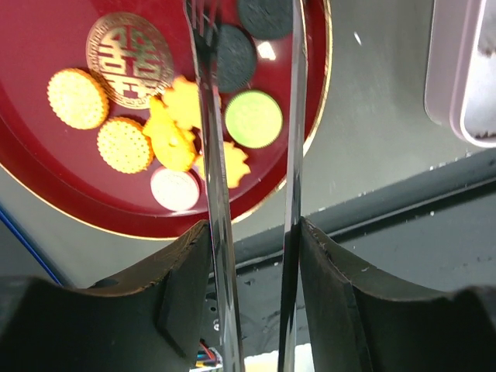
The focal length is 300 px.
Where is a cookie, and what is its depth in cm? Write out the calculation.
Location: (125, 144)
Edge pixels: (110, 119), (139, 172)
Apparent size = √((139 − 110)² + (172 − 119)²) = 60 px
Physical size ≈ 4.8 cm
Depth = focal length × physical size / apparent size = 300 × 4.8 / 60 = 24.0 cm
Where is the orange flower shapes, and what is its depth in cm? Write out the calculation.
Location: (172, 128)
Edge pixels: (148, 118), (192, 165)
Apparent size = √((192 − 148)² + (165 − 118)²) = 64 px
Physical size ≈ 5.0 cm
Depth = focal length × physical size / apparent size = 300 × 5.0 / 64 = 23.4 cm
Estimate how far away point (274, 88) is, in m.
0.227
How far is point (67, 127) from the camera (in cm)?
26.7
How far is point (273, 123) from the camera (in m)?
0.231
